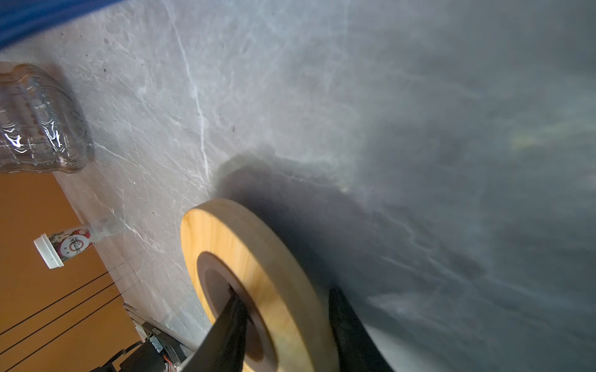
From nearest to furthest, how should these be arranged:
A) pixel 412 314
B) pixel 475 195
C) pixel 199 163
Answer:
pixel 475 195
pixel 412 314
pixel 199 163

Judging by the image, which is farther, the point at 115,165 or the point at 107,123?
the point at 115,165

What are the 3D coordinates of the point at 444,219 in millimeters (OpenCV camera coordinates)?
(44, 11, 60)

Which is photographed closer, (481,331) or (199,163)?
(481,331)

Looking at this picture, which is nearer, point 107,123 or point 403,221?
point 403,221

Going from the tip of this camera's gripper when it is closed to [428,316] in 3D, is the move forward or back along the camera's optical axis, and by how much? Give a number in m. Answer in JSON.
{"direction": "back", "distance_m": 0.021}

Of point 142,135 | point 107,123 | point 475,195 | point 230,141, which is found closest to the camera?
point 475,195

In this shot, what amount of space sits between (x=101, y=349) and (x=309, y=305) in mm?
831

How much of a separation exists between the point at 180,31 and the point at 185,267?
18.3cm

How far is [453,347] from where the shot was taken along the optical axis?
0.07 metres

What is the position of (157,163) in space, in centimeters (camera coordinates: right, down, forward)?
(-10.0, -1.2, 15.7)

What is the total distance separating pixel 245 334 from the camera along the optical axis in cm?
8.4

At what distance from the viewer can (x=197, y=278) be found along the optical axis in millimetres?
115

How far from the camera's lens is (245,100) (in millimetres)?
88

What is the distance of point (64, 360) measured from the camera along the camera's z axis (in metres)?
0.52

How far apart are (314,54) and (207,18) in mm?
52

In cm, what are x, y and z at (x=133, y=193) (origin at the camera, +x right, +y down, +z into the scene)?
(-16.1, 1.3, 21.5)

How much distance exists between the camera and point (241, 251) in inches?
2.83

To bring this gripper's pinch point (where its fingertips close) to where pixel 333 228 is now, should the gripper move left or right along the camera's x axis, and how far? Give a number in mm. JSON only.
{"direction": "right", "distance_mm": 18}

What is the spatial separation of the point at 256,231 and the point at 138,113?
0.14m

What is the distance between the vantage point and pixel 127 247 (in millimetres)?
317

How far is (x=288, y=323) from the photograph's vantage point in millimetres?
65

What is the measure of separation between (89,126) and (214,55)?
230 mm

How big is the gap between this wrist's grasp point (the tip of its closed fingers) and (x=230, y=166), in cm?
6.6

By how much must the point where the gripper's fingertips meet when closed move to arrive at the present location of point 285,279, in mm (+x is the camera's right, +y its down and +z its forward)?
(-1, -21, -27)

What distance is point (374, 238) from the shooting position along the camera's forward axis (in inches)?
2.96

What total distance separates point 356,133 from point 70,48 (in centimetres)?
26.0
